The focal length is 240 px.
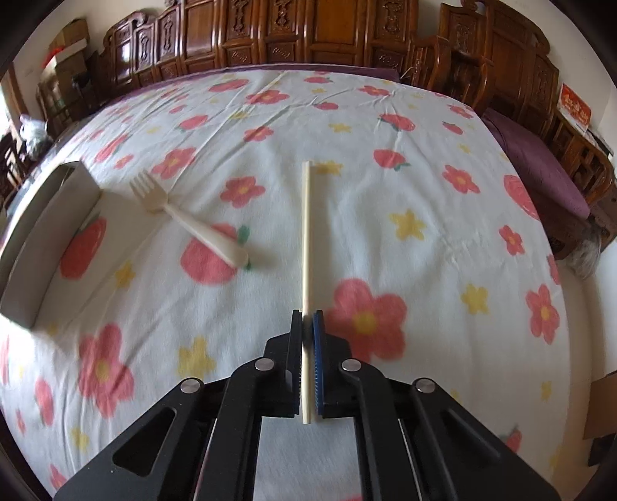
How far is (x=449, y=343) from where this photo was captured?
0.391ft

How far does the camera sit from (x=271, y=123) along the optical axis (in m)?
0.244

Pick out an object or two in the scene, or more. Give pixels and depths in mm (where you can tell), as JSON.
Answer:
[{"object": "metal tray", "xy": [42, 231]}, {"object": "cream plastic fork", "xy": [189, 220], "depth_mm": 166}, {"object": "pale chopstick", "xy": [307, 231], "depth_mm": 157}]

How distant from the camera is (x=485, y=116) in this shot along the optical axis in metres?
0.493

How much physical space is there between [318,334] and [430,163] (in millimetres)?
208

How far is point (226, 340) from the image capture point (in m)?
0.123

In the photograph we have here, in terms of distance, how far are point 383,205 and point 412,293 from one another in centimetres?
7.3

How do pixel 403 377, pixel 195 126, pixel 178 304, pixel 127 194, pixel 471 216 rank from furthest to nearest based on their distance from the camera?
pixel 195 126
pixel 127 194
pixel 471 216
pixel 178 304
pixel 403 377

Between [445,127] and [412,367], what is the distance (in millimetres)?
321

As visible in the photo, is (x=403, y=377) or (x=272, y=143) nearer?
(x=403, y=377)

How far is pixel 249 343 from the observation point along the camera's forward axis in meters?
0.123

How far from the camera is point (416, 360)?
0.380 ft

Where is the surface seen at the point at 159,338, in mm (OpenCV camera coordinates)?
(-92, 49, 122)

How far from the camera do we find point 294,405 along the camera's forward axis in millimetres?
66

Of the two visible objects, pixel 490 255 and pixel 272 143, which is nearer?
pixel 490 255

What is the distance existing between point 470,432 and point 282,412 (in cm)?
5.9

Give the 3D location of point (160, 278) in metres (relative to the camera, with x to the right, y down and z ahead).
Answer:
(-0.102, 0.013, 0.143)

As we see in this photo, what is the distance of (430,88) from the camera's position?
15.85 inches
